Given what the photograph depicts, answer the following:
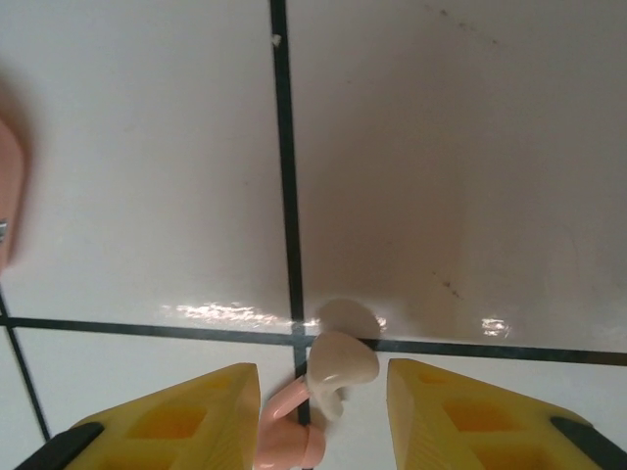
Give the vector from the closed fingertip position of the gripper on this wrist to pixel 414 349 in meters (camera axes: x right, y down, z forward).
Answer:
(0.026, -0.004, 0.013)

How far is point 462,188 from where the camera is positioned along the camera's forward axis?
89mm

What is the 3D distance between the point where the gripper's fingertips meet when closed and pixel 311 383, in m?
0.011

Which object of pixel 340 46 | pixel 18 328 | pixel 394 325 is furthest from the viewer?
pixel 18 328

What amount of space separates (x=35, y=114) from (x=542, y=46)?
0.122 meters

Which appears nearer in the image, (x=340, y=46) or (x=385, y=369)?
(x=340, y=46)

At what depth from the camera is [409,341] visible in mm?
105

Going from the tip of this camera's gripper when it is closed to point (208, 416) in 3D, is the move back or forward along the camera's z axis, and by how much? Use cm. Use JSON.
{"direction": "back", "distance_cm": 2.7}

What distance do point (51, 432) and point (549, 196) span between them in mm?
182

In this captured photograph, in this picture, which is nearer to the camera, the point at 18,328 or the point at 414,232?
the point at 414,232

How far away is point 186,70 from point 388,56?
1.84 inches

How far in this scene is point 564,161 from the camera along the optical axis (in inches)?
3.30

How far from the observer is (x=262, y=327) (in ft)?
0.367

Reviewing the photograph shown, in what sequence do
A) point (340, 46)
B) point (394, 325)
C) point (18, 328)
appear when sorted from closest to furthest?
point (340, 46)
point (394, 325)
point (18, 328)

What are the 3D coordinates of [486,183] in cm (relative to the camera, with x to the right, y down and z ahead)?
(4.0, -1.3, 8.8)

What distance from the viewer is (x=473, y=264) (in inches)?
3.74

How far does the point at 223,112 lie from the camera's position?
93mm

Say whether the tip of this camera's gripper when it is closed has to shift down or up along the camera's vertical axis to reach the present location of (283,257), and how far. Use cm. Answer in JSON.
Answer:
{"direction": "up", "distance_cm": 3.0}

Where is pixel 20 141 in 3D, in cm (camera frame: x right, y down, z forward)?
(-8.0, -2.7, 10.5)

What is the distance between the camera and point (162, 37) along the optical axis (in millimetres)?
89

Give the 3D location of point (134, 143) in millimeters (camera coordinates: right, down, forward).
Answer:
(-46, -25, 99)

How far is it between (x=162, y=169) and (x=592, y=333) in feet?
0.384

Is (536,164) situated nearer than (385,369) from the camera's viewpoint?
Yes

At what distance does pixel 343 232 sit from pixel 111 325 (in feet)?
0.264

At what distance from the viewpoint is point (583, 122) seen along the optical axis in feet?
0.265

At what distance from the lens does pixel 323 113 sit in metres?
0.089
